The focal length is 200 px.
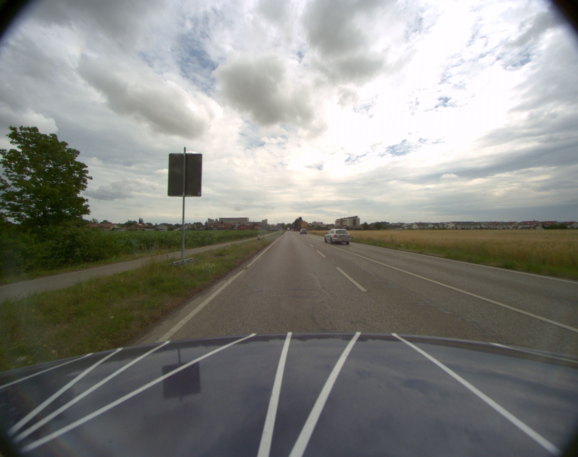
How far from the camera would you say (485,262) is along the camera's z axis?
8.79m

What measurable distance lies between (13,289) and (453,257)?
1691 cm

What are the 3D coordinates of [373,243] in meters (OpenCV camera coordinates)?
(7.78, 1.16, 18.91)

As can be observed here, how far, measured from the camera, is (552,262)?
7.34 meters

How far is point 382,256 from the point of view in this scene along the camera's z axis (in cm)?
1189

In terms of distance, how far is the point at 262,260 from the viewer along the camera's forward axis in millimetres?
10890

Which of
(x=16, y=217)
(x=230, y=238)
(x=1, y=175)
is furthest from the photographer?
(x=230, y=238)

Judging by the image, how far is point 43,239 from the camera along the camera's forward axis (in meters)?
9.32

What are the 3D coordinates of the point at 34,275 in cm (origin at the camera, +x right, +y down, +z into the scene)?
(-910, 161, 724)

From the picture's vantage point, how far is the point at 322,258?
11.0 metres

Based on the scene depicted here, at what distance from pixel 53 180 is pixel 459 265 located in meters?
20.8

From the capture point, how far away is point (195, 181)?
24.1 ft

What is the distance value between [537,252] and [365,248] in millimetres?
9667

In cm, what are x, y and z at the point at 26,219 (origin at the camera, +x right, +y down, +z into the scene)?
(-1278, -54, 984)

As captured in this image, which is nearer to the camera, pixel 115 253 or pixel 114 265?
pixel 114 265

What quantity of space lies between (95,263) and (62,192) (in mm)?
3818

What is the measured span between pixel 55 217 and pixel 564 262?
22.9m

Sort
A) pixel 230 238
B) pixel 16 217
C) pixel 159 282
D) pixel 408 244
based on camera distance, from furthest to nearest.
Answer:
pixel 230 238 → pixel 408 244 → pixel 16 217 → pixel 159 282

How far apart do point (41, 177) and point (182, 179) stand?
8044 mm

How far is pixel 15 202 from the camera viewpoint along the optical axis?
31.7 feet

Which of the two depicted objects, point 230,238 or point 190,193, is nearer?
point 190,193

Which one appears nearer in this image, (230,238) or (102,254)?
(102,254)

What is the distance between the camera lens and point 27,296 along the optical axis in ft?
17.6
